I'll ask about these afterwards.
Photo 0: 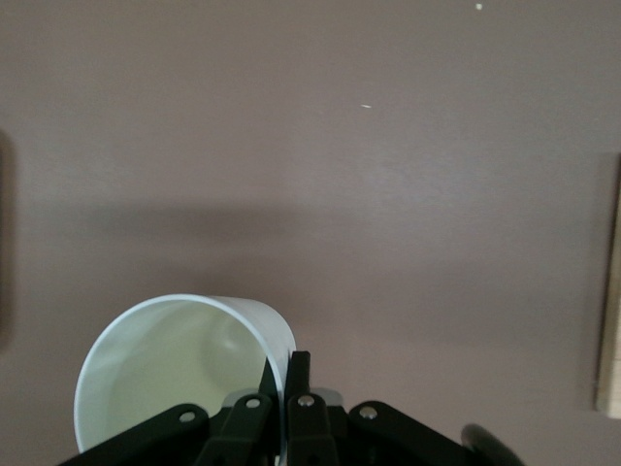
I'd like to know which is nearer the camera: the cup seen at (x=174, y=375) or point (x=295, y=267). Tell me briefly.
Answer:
Closer: the cup seen at (x=174, y=375)
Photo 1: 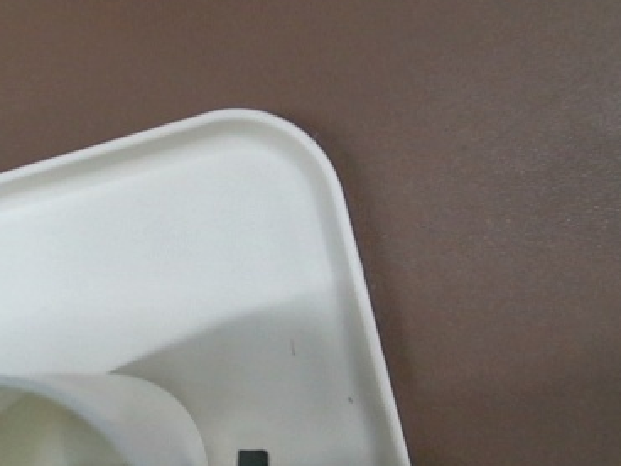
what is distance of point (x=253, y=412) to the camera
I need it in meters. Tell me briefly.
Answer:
Approximately 0.200 m.
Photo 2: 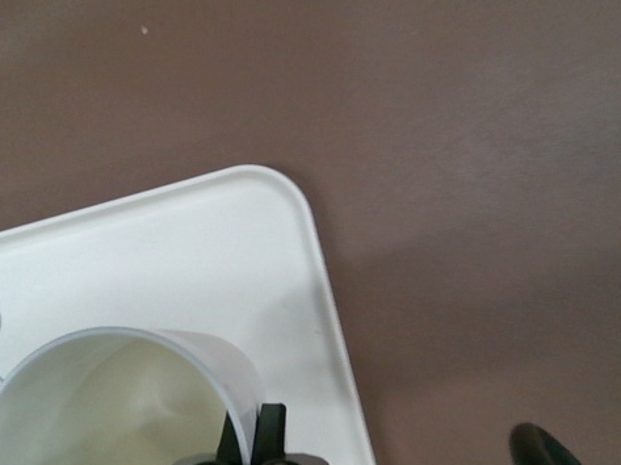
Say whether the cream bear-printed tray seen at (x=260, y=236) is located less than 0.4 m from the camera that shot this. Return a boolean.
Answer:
True
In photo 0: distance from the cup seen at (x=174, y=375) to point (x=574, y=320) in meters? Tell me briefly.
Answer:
Looks like 0.343 m.
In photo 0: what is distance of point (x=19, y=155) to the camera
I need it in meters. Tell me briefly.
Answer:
Estimated at 0.333 m.
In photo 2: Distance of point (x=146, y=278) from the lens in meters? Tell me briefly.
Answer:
Looks like 0.272 m.
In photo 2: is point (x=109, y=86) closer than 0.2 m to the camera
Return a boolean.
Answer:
False
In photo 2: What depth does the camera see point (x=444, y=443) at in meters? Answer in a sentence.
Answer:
I'd estimate 0.263 m.
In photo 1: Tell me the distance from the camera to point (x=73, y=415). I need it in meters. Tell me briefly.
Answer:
Estimated at 0.196 m.
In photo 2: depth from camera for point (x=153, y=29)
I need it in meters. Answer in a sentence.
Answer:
Its depth is about 0.276 m.
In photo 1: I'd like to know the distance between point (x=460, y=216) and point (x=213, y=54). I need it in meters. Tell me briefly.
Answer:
Roughly 0.093 m.
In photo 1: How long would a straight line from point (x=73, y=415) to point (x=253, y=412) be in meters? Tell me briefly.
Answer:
Roughly 0.057 m in a straight line.
